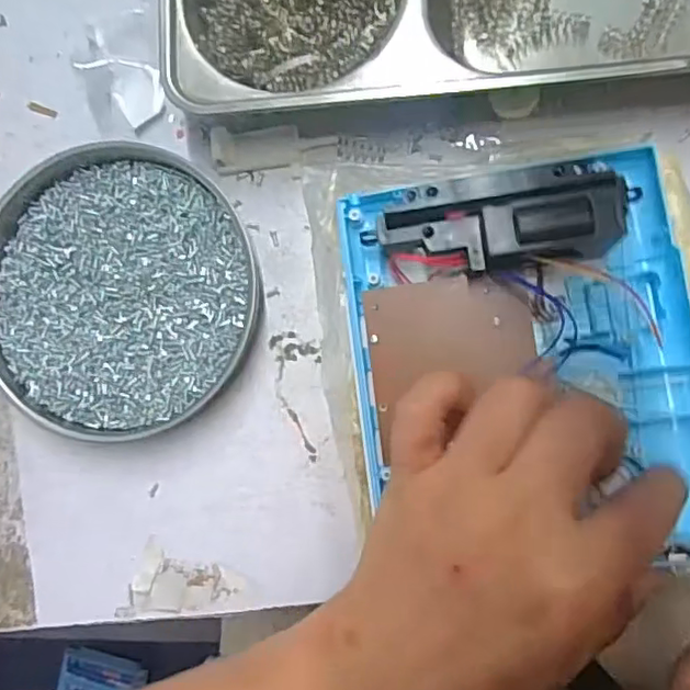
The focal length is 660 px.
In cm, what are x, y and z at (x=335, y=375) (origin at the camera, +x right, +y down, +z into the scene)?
(-0.4, 1.3, 28.4)

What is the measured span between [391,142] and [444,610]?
213 millimetres

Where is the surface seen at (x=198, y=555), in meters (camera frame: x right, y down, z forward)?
(-0.071, 0.102, 0.323)

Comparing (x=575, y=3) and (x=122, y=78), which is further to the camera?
(x=122, y=78)

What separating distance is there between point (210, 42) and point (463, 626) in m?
0.26

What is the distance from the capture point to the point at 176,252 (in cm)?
32.2

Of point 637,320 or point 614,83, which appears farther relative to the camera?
point 614,83

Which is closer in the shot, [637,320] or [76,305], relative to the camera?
[637,320]

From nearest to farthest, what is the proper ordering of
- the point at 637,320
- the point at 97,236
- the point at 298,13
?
1. the point at 637,320
2. the point at 298,13
3. the point at 97,236

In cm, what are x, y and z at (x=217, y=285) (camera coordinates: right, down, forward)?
(-6.1, -2.9, 31.8)

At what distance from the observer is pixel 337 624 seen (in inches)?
8.87

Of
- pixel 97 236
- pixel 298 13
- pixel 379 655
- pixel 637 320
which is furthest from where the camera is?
pixel 97 236

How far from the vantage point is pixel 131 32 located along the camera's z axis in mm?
340

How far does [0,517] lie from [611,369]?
0.30 m

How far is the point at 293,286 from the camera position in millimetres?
322

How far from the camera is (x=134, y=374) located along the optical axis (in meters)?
0.32

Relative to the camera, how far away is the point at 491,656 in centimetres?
19.9

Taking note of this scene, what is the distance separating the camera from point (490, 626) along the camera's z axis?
199mm

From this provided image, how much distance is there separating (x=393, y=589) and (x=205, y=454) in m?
0.14

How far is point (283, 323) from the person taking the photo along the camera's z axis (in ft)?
1.05

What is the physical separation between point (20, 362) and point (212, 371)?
0.10 m

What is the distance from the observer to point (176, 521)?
1.071 feet

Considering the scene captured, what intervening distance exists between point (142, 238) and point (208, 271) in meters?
0.04
